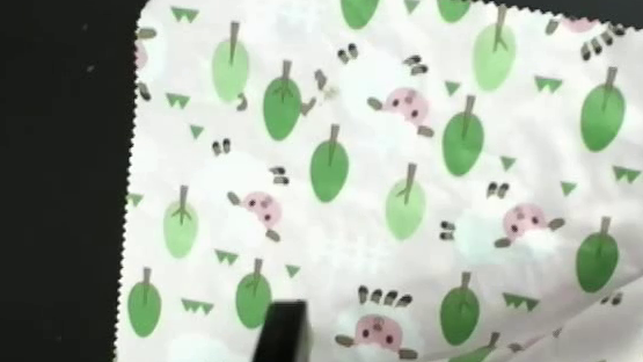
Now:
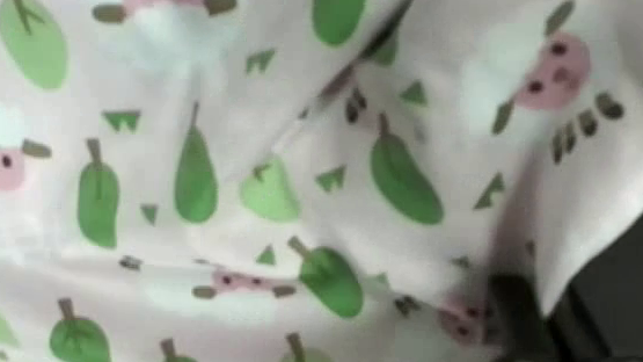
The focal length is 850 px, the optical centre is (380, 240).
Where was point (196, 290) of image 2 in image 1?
out of view
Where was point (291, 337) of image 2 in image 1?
out of view
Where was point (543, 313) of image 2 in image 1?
moved
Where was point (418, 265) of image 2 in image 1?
out of view
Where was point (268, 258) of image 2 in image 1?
out of view
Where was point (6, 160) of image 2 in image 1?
out of view
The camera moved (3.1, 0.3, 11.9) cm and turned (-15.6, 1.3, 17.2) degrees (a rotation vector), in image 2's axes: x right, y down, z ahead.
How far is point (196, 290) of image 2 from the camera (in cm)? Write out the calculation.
In image 1: out of view, so can't triangulate
Depth ≈ 18.9 cm
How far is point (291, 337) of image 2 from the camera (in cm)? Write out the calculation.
In image 1: out of view, so can't triangulate
Depth ≈ 19.0 cm
